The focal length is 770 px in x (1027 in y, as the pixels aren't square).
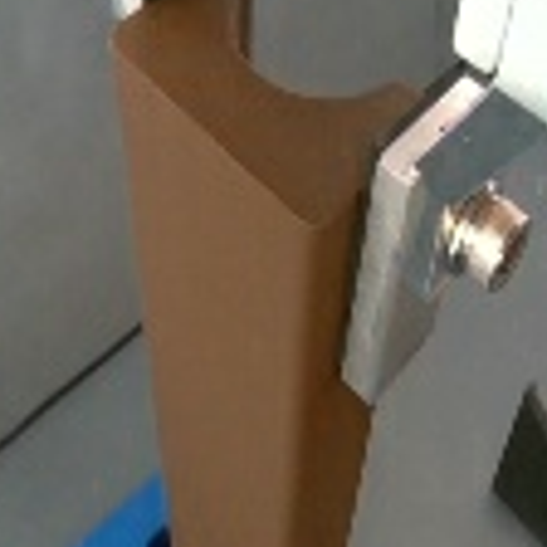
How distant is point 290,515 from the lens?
0.154m

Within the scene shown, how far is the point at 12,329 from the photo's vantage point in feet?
1.524

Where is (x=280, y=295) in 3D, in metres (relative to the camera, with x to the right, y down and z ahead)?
(0.001, 0.003, 0.120)

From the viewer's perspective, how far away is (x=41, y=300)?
1.556 ft

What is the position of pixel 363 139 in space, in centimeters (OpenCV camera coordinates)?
(1.3, -1.5, 11.9)

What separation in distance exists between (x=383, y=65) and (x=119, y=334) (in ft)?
0.843

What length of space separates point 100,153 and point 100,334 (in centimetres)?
8.7

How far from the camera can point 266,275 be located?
121 mm

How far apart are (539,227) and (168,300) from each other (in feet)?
1.511

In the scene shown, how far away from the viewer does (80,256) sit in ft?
1.598

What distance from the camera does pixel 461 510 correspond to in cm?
44.8

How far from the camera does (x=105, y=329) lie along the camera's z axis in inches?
19.47

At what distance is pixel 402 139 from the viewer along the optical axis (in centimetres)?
11.2

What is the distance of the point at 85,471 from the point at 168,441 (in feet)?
0.940

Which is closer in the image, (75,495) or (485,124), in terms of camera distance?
(485,124)

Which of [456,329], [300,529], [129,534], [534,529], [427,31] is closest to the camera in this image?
[300,529]

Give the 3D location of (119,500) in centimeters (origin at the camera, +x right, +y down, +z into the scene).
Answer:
(-9.3, 10.2, 44.8)

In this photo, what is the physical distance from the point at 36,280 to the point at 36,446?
0.078 m

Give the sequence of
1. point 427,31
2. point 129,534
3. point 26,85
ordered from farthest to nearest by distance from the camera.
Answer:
1. point 427,31
2. point 26,85
3. point 129,534

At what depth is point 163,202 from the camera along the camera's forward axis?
0.140 meters

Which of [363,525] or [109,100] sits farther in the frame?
[109,100]

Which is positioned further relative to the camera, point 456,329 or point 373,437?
point 456,329
